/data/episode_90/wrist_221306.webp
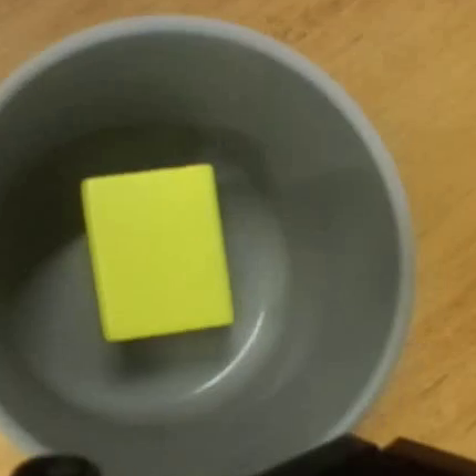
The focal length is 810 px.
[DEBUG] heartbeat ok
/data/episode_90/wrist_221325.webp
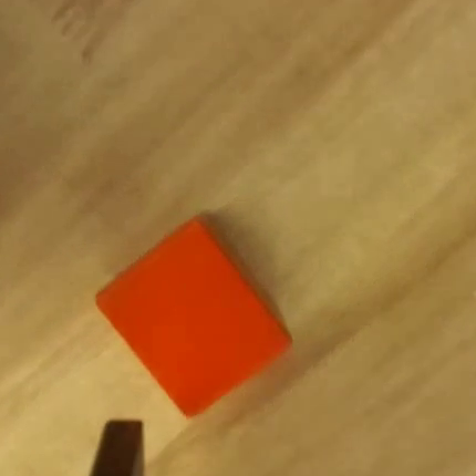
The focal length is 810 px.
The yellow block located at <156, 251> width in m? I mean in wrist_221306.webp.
0.027 m
